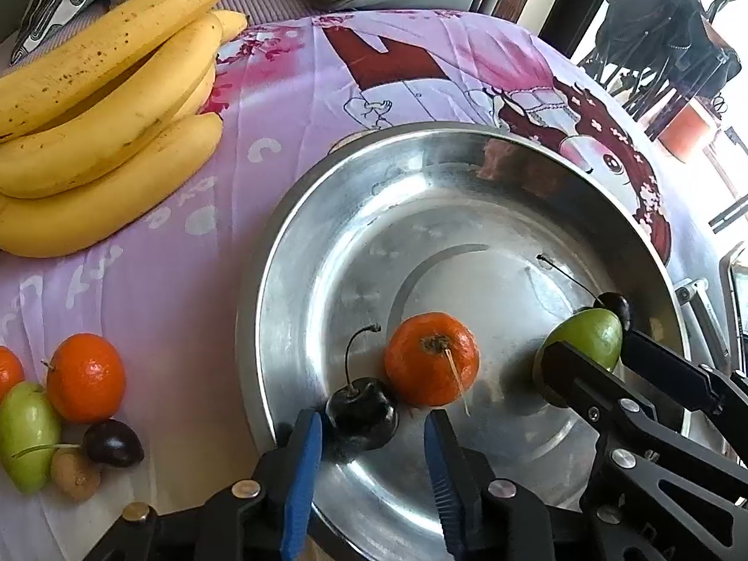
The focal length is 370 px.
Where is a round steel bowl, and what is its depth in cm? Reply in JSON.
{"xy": [409, 221], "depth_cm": 18.8}
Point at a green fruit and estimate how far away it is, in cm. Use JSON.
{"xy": [593, 332], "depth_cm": 14.6}
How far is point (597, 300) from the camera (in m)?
0.180
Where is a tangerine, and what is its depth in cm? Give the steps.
Position in the image: (419, 373)
Endpoints: (397, 393), (464, 326)
Size in pixels = √((464 - 397)² + (393 - 326)²) = 95 px
Physical size ≈ 3.7 cm
Distance from the camera = focal length · physical size / size in pixels = 370 · 3.7 / 95 = 14.4 cm
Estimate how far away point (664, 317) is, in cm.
16.8
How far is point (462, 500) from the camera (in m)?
0.075
